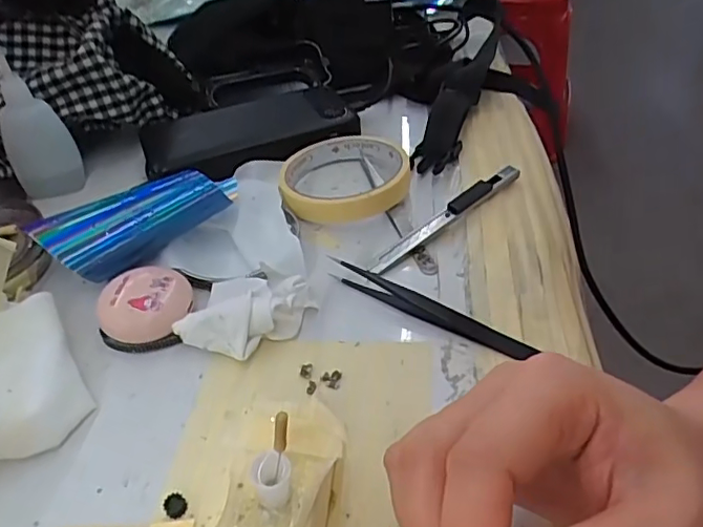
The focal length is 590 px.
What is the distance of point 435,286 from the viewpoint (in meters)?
0.334

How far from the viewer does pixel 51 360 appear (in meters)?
0.288

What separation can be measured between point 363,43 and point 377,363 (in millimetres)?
352

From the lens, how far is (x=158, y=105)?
1.513 feet

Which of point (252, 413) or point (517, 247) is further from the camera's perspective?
point (517, 247)

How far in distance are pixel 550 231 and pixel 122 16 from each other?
0.361 meters

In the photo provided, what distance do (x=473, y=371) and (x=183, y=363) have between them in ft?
0.478

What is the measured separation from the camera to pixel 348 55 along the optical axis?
0.546 m

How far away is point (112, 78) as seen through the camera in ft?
1.385

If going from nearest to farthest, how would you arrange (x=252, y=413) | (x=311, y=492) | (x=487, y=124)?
(x=311, y=492) < (x=252, y=413) < (x=487, y=124)

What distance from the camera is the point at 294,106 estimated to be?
1.511 feet

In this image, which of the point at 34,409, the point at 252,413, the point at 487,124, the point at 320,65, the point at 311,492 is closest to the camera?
the point at 311,492

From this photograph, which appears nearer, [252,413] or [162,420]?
[252,413]

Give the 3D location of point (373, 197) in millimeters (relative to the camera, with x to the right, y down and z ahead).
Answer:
(13, -41, 369)

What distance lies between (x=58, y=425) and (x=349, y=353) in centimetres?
13.9

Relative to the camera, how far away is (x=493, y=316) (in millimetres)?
313

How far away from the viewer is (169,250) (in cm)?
35.7

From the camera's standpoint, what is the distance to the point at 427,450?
17.3 centimetres

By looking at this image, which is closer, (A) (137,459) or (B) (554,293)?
(A) (137,459)

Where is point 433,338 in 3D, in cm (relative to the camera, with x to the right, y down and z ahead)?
(4.3, 3.9, 30.8)

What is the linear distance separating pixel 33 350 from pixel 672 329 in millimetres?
1844

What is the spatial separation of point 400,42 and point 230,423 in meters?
0.405

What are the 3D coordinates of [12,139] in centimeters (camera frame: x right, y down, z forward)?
(-23.0, -8.4, 40.3)
